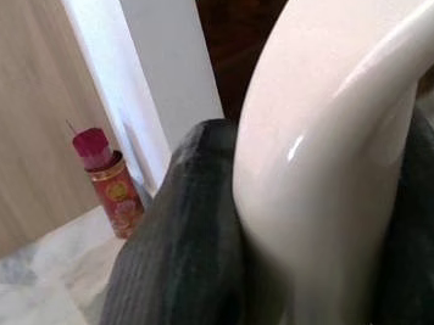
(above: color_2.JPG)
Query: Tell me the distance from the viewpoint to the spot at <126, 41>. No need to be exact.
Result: about 89cm
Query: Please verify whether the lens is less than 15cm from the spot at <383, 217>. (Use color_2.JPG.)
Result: yes
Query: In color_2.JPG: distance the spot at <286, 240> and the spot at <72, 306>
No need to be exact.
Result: about 115cm
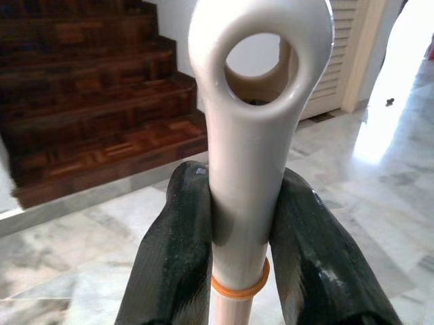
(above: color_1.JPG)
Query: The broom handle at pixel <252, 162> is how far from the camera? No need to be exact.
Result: about 7cm
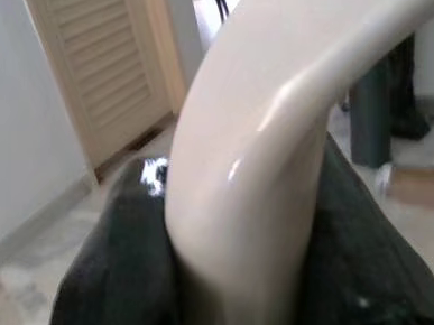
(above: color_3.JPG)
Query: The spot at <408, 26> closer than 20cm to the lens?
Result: yes
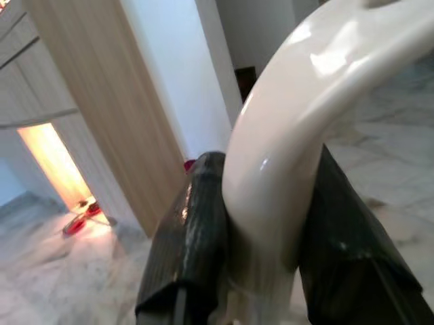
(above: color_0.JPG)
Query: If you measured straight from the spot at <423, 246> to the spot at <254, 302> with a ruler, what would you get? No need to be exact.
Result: about 114cm
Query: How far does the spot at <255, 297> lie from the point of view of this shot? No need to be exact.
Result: about 8cm
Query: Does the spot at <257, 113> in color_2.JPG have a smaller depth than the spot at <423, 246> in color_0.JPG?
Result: yes
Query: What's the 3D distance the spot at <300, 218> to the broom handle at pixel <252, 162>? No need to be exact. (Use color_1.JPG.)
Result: about 2cm
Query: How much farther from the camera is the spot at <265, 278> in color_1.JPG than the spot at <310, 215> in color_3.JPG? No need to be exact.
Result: 4cm
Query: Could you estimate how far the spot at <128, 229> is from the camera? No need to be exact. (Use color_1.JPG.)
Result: about 104cm
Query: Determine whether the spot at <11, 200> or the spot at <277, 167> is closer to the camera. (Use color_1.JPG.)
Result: the spot at <277, 167>
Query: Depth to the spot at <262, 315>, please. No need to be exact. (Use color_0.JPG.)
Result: about 8cm
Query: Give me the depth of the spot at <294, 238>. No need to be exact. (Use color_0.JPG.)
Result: about 6cm
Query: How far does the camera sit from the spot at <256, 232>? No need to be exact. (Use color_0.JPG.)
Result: about 6cm
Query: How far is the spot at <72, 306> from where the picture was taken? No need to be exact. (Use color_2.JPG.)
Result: about 112cm
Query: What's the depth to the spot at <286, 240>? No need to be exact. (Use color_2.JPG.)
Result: about 6cm
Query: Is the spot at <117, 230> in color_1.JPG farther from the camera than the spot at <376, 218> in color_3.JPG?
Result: yes
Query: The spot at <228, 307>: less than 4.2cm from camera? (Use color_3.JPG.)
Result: no
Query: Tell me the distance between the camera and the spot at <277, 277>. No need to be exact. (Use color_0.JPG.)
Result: about 7cm
